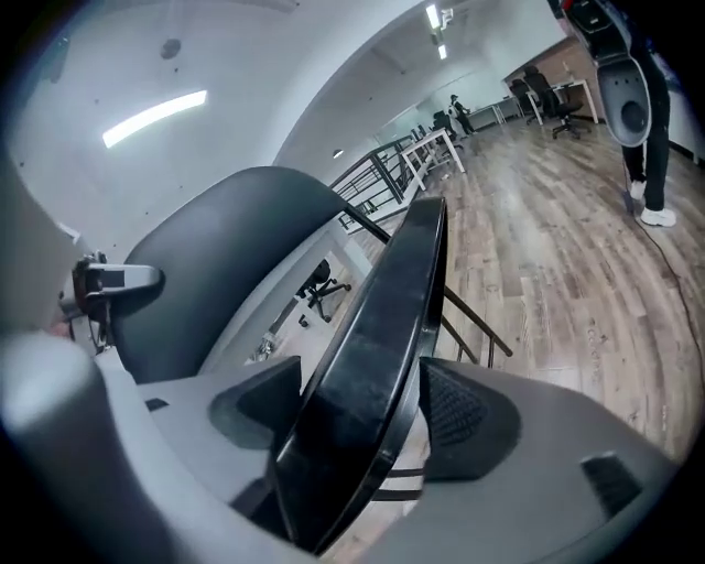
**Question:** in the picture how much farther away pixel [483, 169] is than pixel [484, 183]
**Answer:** It's 0.27 meters deeper.

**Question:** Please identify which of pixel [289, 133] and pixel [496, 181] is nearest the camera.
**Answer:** I'd say pixel [496, 181].

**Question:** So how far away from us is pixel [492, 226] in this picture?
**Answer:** Maybe 1.00 meters.

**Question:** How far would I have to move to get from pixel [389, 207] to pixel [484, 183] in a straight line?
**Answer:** Best guess: 1.54 meters.

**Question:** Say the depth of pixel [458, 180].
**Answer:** That's 1.98 meters.

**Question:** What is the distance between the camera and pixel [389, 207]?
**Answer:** It's about 2.73 meters away.

